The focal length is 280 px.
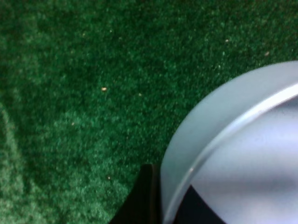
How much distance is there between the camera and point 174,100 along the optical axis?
138mm

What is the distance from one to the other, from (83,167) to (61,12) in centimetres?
8.1

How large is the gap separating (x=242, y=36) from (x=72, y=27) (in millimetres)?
81

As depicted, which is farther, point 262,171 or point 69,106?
point 69,106

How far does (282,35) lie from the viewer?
0.12 m

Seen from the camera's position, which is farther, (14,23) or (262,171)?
(14,23)

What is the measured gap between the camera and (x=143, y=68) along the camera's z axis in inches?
5.40

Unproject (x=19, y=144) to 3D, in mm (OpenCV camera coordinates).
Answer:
(-71, 17, 157)

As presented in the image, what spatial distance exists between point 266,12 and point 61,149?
0.398 feet

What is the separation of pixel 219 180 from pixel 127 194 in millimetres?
55

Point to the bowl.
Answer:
(242, 140)

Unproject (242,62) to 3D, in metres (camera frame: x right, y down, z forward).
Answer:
(0.044, -0.023, 0.130)

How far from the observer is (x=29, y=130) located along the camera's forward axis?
0.507 ft

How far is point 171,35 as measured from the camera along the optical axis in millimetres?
132

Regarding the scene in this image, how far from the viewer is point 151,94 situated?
140mm

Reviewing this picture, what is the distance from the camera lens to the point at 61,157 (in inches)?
6.10

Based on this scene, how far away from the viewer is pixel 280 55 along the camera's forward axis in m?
0.13

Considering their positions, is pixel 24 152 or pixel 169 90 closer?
pixel 169 90
